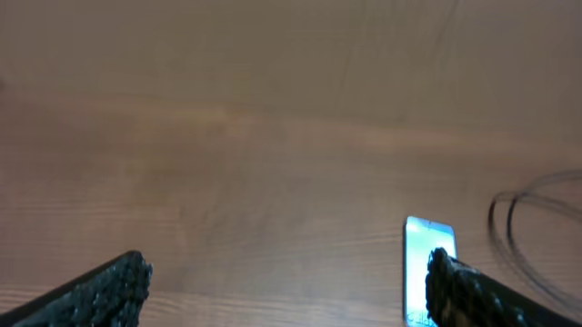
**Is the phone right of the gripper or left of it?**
Right

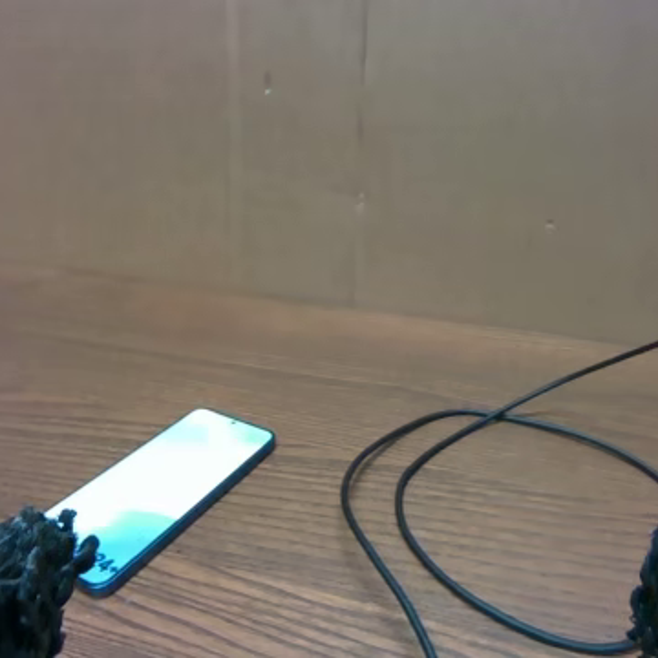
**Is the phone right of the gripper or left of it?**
Left

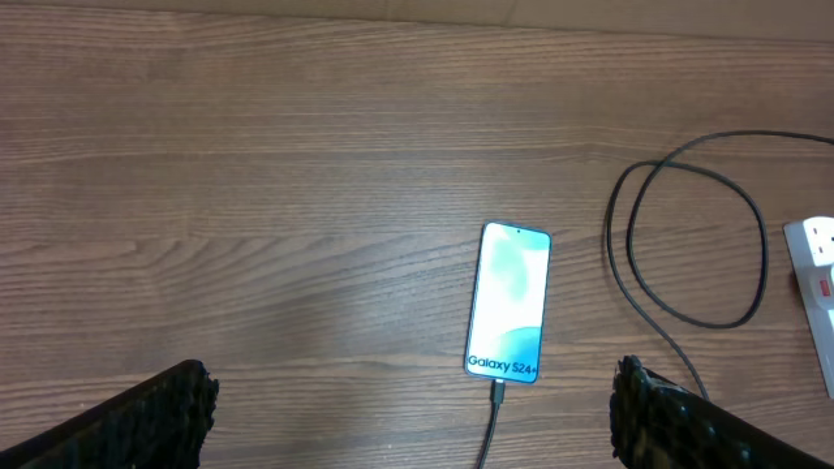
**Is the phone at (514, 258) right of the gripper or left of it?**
Right

